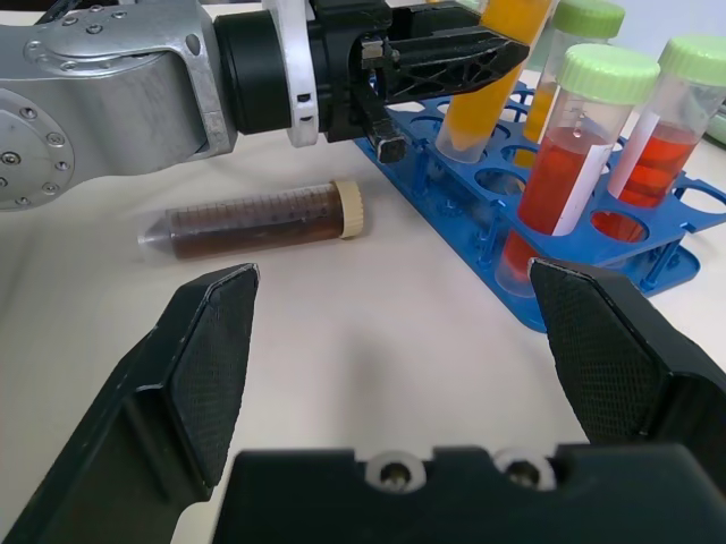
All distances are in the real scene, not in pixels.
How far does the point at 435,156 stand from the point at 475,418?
14.3 cm

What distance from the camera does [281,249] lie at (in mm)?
246

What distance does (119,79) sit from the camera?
0.148 meters

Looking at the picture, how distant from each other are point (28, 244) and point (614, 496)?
0.280 metres

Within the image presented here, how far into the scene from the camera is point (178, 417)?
0.063 meters

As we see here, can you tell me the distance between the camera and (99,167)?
17.0cm

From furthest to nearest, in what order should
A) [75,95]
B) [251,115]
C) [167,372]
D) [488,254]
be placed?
[488,254] → [251,115] → [75,95] → [167,372]

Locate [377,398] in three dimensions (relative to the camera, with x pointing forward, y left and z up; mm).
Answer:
(182, -8, -51)

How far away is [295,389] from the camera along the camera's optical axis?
182mm

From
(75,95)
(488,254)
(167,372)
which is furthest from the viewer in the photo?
(488,254)

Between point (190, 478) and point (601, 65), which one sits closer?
point (190, 478)

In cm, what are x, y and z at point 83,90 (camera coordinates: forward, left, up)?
(14.7, 9.1, 6.0)

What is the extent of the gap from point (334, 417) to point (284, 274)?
85 mm

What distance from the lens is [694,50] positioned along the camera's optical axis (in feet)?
0.588

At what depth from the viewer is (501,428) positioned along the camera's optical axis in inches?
6.89

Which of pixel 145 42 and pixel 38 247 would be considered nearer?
pixel 145 42

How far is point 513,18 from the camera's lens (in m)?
0.200

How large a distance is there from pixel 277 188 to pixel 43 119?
0.494ft

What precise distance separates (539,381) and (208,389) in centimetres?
16.2

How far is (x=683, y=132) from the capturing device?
198mm

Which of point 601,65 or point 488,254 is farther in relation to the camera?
point 488,254

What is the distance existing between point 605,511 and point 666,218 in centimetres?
22.3

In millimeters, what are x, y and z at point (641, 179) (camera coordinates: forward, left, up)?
(216, -138, 45)
